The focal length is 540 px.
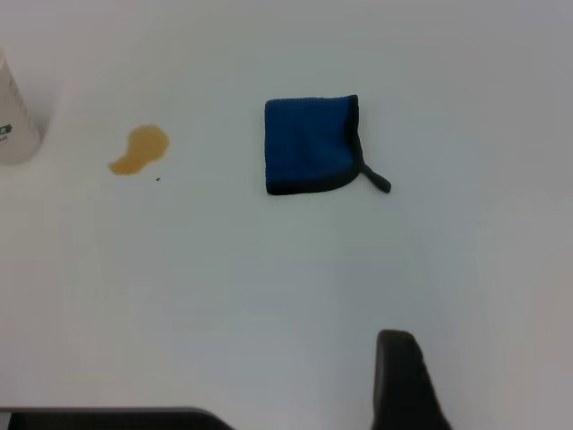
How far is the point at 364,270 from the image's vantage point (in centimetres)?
52.3

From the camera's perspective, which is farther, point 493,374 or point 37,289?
point 37,289

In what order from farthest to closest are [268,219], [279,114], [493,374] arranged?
1. [279,114]
2. [268,219]
3. [493,374]

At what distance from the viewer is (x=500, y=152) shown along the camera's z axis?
0.59m

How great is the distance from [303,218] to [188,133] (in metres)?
0.18

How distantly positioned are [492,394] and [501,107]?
0.33 meters

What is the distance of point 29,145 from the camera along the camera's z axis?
2.008ft

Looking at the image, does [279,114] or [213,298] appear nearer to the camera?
[213,298]

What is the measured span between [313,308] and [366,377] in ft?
0.25

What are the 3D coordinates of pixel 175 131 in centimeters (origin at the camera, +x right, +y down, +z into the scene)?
(-12.3, -10.2, 63.1)

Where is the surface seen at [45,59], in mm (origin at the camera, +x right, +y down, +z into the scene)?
(-304, -206, 707)

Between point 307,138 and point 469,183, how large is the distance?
17.7cm

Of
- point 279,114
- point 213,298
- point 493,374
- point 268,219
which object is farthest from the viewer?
point 279,114

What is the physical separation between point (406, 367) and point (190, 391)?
0.40 meters

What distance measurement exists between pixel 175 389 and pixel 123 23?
19.62 inches

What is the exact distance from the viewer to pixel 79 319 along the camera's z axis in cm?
51.6

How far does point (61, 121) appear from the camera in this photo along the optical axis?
0.65 meters

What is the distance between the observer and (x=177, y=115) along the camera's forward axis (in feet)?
2.11

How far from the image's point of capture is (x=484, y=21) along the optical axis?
0.69 metres

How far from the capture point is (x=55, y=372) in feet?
1.61

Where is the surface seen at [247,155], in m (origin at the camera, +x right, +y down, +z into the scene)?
(-0.038, -0.072, 0.606)

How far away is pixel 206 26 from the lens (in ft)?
2.37

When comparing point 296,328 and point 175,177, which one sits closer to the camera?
point 296,328
